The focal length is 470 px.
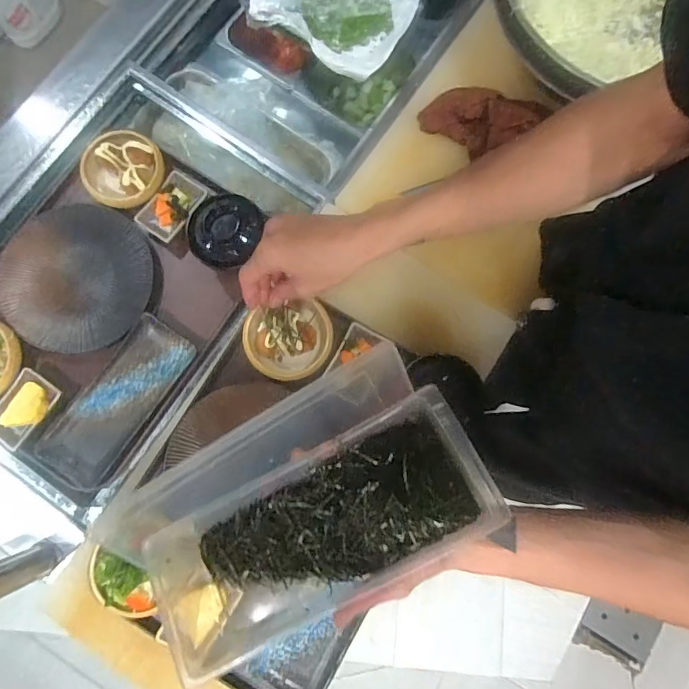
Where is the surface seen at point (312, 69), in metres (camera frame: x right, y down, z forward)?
(-0.053, -0.448, 0.767)

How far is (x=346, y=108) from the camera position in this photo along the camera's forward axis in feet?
2.585

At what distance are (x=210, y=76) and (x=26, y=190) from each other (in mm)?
320

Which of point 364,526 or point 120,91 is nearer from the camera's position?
point 364,526

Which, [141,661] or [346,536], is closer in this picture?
[346,536]

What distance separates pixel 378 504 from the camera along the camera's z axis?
0.371 meters

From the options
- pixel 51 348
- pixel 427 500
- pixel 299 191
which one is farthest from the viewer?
pixel 299 191

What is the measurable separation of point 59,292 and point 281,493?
1.365 feet

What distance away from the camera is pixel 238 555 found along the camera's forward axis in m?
0.402

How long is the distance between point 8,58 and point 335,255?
5.825 ft

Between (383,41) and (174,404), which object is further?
(383,41)

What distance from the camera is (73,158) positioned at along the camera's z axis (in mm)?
680

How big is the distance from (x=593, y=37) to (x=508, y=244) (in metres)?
0.284

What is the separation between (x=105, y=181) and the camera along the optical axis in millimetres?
641

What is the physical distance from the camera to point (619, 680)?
128.9 centimetres

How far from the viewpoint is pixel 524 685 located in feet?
4.173

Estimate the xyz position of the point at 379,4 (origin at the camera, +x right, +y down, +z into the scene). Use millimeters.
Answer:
(52, -498, 691)

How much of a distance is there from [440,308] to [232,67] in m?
0.497

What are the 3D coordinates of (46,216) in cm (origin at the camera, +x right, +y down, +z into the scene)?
(-39.1, -16.8, 62.0)

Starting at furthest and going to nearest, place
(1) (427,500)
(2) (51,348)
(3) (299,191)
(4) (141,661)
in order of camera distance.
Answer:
(3) (299,191), (2) (51,348), (4) (141,661), (1) (427,500)

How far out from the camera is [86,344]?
59.1cm

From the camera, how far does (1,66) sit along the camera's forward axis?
5.028 ft

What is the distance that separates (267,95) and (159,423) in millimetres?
508
